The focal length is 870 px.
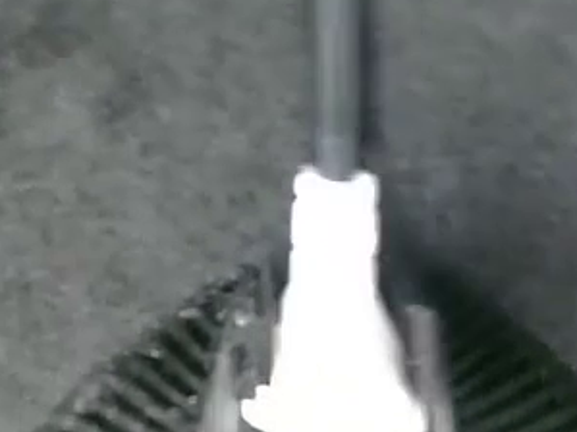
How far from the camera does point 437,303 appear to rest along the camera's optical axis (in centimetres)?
11.7

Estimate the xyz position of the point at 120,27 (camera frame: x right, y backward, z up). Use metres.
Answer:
(-0.020, -0.104, 0.022)

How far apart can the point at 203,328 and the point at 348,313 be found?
18mm

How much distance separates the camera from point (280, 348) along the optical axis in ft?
0.381

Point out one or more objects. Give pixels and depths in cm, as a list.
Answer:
- white plug [329,353]: 11.2 cm

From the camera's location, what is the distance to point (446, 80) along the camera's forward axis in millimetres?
100

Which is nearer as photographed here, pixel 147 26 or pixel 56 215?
pixel 147 26

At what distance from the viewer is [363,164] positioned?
0.358 ft

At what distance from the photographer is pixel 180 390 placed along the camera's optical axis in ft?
0.340

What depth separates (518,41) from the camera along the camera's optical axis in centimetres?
9.5

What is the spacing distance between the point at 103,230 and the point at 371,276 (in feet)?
0.128

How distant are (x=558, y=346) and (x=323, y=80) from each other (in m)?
0.053

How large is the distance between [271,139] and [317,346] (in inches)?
1.06

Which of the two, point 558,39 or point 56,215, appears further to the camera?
point 56,215

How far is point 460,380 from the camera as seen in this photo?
0.341ft

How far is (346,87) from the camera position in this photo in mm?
101

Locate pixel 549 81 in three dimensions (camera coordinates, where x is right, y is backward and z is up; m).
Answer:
(0.030, -0.098, 0.015)
